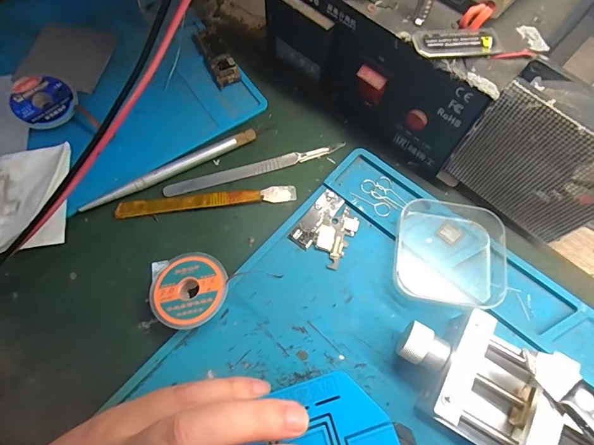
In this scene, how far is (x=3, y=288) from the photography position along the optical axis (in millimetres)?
226

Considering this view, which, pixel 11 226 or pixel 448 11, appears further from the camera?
pixel 11 226

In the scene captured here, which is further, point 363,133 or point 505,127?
point 363,133

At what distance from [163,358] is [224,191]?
0.365 ft

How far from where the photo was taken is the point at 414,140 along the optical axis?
0.239 metres

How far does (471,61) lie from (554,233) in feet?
0.382

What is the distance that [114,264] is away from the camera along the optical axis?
0.235 meters

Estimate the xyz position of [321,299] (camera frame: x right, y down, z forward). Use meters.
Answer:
(0.015, 0.047, 0.224)

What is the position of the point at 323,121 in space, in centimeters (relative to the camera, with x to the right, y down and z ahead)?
(2.0, -7.7, 27.9)

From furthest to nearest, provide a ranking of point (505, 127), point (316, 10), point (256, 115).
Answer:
point (256, 115)
point (316, 10)
point (505, 127)

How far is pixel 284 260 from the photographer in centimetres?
23.3

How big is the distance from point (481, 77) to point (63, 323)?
10.64 inches

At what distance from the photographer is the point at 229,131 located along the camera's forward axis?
0.886ft

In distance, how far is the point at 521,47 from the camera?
0.188 metres

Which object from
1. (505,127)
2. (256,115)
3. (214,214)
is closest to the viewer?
(505,127)

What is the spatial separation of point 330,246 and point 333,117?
10.6 centimetres

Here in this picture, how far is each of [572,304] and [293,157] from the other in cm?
19.7

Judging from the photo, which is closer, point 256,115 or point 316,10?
point 316,10

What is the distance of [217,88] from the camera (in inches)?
11.13

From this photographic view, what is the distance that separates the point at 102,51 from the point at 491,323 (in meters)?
0.372

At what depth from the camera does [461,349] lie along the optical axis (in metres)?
0.183

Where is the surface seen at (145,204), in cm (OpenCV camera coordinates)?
(-10.2, -1.2, 24.5)

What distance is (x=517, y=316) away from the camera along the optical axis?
0.217m
